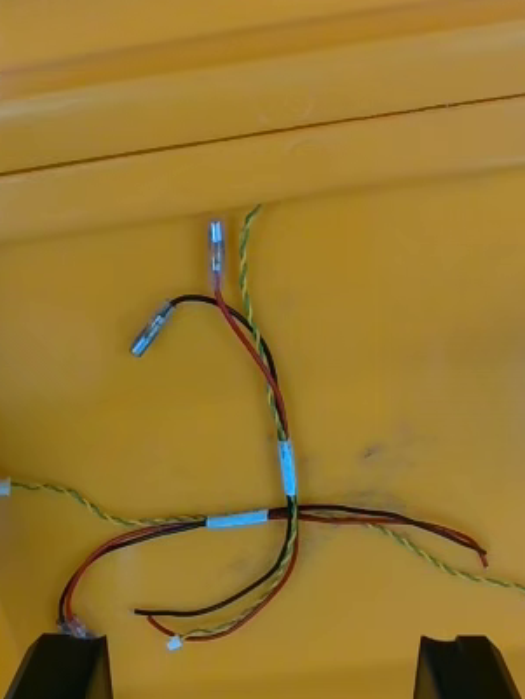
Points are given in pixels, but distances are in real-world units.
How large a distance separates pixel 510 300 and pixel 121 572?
185mm

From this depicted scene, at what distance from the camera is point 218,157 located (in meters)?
0.148

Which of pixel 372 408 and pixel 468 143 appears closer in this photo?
pixel 468 143

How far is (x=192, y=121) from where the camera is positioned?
144 mm

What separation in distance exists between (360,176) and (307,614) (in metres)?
0.208

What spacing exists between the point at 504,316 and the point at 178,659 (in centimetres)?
20.3

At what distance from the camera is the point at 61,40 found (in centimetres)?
19.5

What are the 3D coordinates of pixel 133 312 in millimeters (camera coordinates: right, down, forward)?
(-44, -13, 233)

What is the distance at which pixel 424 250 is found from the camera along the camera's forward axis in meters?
0.224

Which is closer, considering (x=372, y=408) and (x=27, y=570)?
(x=372, y=408)

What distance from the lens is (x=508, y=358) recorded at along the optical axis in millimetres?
241

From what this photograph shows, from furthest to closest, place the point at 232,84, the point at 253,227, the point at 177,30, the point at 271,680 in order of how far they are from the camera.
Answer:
the point at 271,680, the point at 253,227, the point at 177,30, the point at 232,84

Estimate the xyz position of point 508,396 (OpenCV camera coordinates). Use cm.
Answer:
(8.9, 1.7, 24.8)

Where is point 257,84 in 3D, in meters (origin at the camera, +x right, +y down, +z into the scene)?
(-0.001, -0.055, 0.141)

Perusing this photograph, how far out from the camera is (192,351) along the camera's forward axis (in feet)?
0.786

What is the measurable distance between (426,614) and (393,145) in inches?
8.60

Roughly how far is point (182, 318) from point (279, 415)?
0.050 meters

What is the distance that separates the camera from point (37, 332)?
9.31 inches

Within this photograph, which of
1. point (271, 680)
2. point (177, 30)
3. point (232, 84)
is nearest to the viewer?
point (232, 84)

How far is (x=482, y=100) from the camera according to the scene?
143 mm

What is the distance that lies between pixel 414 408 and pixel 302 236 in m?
0.077

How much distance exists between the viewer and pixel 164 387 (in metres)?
0.246
